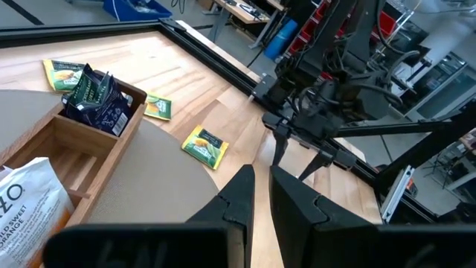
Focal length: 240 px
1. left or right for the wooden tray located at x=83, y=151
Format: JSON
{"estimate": "left"}
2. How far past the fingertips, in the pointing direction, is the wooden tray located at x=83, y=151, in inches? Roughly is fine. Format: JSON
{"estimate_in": 6}
